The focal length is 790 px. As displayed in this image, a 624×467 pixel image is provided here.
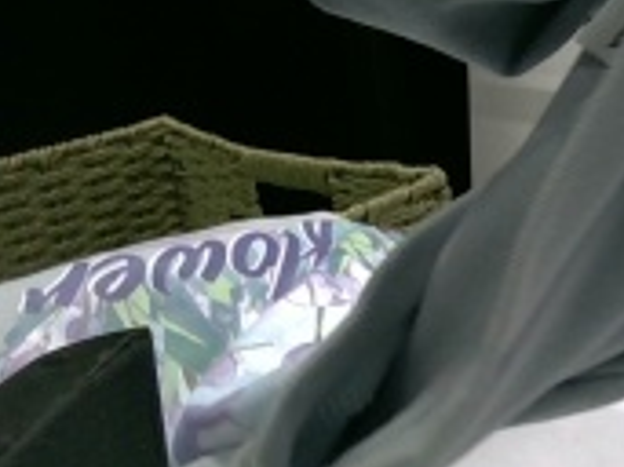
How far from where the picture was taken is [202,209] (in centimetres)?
57.3

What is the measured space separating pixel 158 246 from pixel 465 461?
17.5cm

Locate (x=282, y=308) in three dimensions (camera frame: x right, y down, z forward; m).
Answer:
(-0.008, 0.024, 0.261)

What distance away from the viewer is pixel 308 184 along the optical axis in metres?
0.474

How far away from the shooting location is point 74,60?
1401mm

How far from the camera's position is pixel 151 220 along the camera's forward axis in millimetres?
580

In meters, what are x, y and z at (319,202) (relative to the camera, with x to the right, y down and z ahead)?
(0.007, -0.018, 0.491)

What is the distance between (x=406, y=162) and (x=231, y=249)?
1348 millimetres

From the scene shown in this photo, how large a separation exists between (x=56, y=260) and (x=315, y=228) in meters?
0.296

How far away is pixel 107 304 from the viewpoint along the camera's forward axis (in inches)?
10.03

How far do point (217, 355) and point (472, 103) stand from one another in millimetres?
1485

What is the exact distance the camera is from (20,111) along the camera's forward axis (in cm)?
134.4

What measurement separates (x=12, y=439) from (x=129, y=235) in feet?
1.669

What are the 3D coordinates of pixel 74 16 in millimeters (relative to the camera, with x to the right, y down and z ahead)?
(-363, -340, 1393)

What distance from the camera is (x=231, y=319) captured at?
0.255 metres

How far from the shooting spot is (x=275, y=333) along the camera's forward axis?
0.827 feet

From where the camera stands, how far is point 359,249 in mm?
292
